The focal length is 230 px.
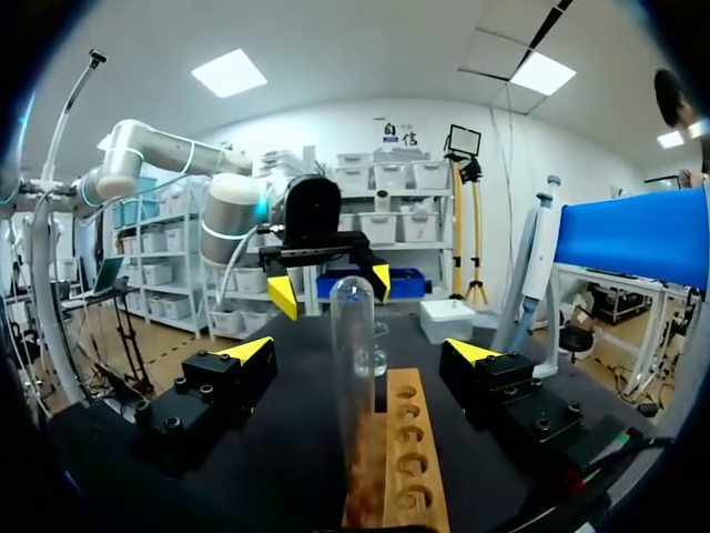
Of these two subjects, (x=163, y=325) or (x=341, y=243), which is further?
(x=163, y=325)

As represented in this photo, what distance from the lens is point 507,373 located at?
0.220 ft

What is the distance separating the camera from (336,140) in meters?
2.290

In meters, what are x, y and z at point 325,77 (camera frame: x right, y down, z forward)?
(-0.337, -1.801, 1.790)

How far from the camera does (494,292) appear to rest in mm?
2237

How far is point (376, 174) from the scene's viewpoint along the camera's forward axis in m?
1.817

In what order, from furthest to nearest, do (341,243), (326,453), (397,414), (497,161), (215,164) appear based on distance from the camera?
(497,161) > (215,164) > (341,243) > (326,453) > (397,414)

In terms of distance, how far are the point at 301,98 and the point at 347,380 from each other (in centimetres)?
283.7

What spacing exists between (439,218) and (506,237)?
0.850 meters

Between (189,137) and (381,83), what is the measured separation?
2.776 metres

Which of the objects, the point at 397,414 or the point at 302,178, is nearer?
the point at 397,414

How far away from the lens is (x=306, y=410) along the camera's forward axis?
0.894ft

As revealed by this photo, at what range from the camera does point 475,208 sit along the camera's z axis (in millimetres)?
1814

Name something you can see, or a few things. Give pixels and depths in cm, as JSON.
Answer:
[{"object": "tube", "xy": [355, 378], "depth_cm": 10.4}]

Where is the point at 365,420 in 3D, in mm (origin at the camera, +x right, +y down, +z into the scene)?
(3, 92, 111)

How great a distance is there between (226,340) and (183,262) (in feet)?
4.627

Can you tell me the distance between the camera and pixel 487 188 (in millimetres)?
2164

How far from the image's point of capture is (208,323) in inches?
86.89
